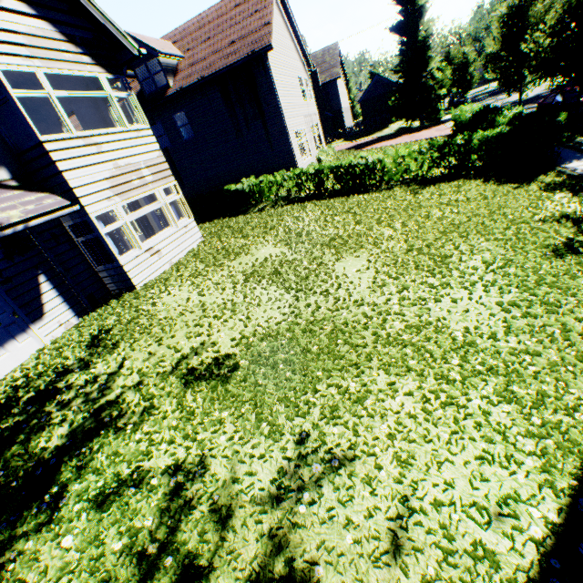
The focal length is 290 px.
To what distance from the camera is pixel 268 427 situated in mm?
4027

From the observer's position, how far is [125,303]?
8.43 m

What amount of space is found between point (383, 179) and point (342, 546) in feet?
46.6

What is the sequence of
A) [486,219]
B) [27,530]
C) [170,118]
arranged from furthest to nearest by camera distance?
[170,118]
[486,219]
[27,530]

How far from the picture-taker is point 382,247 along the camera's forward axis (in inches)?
328

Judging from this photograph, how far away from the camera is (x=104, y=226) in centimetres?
857

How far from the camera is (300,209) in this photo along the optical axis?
1345cm

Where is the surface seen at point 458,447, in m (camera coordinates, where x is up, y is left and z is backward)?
(-1.80, -1.92, -3.35)

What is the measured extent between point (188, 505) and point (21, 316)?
709cm

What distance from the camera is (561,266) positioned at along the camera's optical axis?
5930mm

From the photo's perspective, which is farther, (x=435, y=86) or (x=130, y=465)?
(x=435, y=86)

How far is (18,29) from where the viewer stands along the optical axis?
707 centimetres

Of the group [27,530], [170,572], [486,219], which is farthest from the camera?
[486,219]

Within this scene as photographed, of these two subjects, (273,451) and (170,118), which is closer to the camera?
(273,451)

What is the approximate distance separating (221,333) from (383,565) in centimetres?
451

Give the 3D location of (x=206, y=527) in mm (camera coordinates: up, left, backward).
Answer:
(-2518, 907, -3105)

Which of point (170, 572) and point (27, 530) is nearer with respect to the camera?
point (170, 572)

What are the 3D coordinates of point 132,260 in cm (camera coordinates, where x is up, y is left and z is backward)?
(99, 500, -916)

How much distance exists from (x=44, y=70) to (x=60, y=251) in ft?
15.2

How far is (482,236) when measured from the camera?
25.2 feet

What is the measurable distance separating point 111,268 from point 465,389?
9.60 metres

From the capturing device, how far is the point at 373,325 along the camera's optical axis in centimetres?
534

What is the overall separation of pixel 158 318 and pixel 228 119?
1555 cm
